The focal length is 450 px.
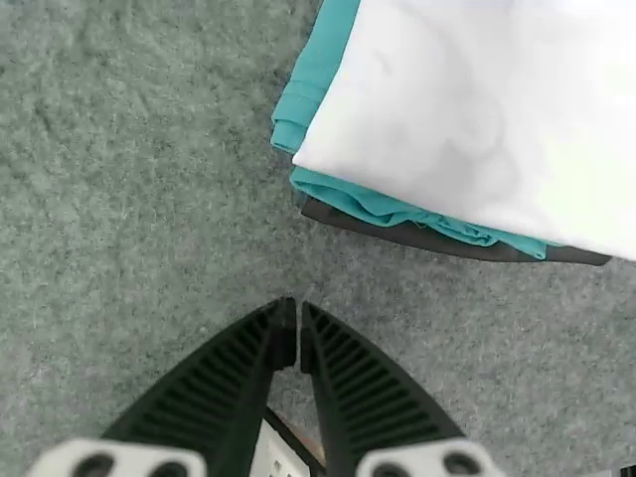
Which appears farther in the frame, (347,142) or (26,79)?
(26,79)

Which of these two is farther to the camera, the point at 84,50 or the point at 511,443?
the point at 511,443

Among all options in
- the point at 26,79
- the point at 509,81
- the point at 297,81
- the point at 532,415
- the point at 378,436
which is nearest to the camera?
the point at 378,436

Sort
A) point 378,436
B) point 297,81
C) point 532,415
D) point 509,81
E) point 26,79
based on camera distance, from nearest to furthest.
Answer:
point 378,436 → point 509,81 → point 297,81 → point 26,79 → point 532,415

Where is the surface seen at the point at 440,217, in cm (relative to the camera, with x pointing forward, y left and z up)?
(21.8, -5.5, 1.1)

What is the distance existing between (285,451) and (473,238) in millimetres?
160

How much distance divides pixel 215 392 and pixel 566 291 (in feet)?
0.80

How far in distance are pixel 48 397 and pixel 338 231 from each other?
0.18 meters

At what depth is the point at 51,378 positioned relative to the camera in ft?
0.81

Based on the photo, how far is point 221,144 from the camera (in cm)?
23.9

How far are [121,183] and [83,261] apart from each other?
4.7 centimetres

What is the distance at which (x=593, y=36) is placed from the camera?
0.17m

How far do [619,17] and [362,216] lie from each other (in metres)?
0.13

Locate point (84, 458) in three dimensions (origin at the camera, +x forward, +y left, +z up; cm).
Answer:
(7.0, 3.8, -3.4)

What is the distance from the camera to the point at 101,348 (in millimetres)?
247

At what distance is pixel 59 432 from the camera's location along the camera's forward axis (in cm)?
25.0

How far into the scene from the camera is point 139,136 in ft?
0.77

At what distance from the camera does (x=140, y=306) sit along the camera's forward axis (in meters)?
0.25

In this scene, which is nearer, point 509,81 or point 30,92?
point 509,81

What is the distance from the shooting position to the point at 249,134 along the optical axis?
9.43 inches

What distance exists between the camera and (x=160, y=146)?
0.774 ft

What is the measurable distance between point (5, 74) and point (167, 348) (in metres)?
0.16

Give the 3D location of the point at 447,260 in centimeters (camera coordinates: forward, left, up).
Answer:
(26.1, -7.0, -1.3)
